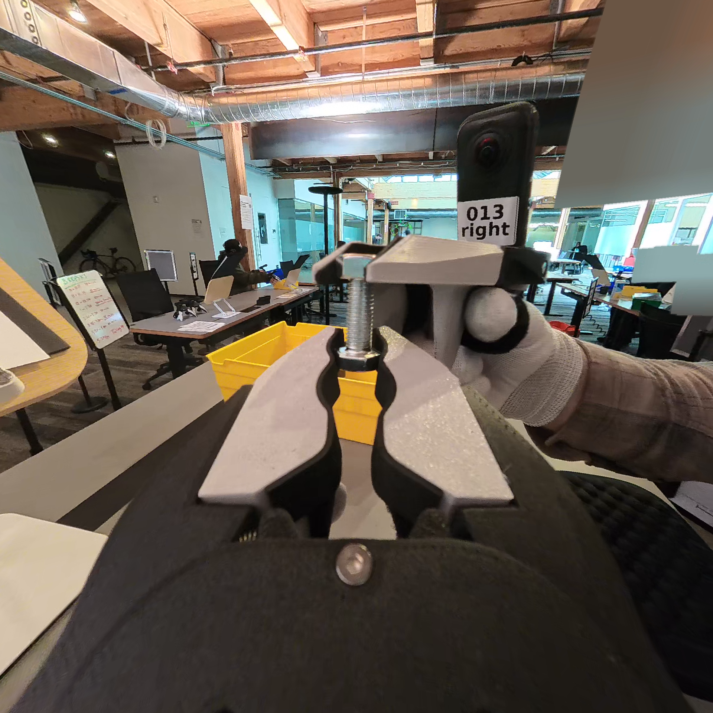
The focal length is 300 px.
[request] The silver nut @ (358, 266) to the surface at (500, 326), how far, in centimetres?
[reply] 7.4cm
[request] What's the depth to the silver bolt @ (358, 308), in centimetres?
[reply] 9.9cm
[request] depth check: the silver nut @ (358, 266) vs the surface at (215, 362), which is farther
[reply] the surface at (215, 362)
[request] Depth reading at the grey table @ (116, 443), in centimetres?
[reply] 41.0cm
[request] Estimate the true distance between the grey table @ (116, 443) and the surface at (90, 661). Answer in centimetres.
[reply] 47.9cm
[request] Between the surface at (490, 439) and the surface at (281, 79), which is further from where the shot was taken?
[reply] the surface at (281, 79)
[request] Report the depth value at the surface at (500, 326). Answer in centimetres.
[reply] 13.2cm
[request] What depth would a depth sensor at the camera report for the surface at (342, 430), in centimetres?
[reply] 41.5cm
